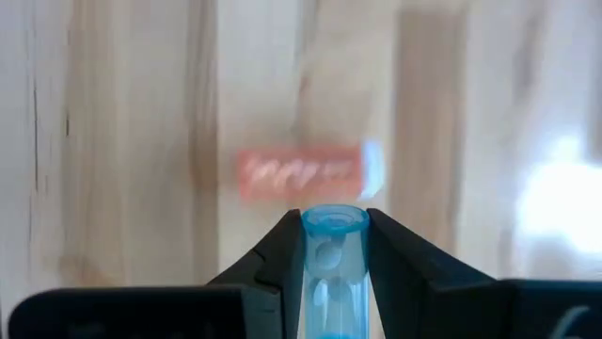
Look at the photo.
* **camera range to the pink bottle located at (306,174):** 155mm.
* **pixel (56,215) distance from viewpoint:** 135mm.
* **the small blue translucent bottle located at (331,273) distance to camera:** 92mm.
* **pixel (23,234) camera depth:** 134mm.
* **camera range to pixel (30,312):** 35mm.
